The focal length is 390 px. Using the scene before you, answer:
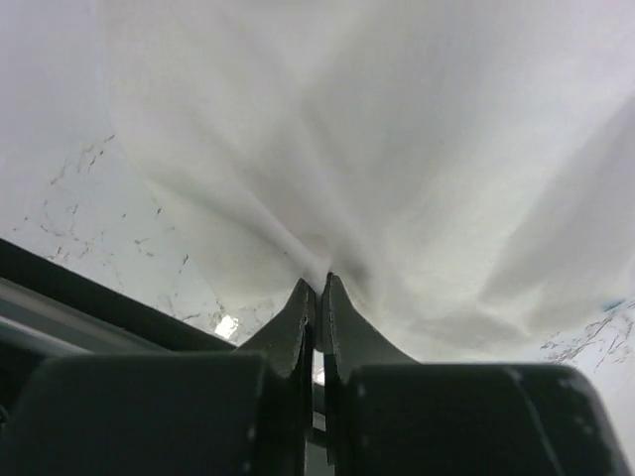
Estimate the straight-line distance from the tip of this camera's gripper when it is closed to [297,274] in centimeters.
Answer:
1.0

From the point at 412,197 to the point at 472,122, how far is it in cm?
3.3

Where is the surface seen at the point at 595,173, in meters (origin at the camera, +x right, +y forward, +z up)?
(0.105, 0.148, 0.026)

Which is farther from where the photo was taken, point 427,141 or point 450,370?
point 427,141

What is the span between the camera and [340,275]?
0.514 feet

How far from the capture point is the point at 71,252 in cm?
14.0

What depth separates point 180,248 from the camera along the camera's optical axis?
144 mm

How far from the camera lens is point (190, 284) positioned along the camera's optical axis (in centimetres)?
15.2

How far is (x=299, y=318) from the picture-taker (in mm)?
100

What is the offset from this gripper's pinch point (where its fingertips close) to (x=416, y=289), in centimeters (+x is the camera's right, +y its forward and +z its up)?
(4.1, 1.5, -0.2)

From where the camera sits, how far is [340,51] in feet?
0.39

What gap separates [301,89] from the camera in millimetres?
123

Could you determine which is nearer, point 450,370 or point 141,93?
point 450,370

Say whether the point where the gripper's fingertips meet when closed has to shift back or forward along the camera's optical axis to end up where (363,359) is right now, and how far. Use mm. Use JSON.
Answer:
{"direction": "back", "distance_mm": 75}

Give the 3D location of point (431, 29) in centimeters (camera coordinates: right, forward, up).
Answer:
(3.3, 11.9, 6.5)

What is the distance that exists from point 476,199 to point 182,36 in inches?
4.52

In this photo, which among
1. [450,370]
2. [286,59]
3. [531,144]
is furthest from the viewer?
[531,144]

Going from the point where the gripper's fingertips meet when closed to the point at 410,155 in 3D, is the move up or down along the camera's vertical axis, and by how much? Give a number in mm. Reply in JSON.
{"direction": "up", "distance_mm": 48}

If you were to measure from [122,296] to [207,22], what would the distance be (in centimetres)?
10.4

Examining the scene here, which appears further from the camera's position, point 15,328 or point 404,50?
point 15,328

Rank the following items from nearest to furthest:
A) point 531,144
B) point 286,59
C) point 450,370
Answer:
point 450,370, point 286,59, point 531,144

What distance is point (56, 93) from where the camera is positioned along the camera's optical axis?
0.12 metres

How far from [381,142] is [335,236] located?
38mm

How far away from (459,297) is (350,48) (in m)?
0.11

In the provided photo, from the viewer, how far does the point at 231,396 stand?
0.105 ft

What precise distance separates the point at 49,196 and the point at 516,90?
0.532 feet

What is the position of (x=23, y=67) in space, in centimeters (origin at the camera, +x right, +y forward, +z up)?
(-8.7, 11.2, 5.0)
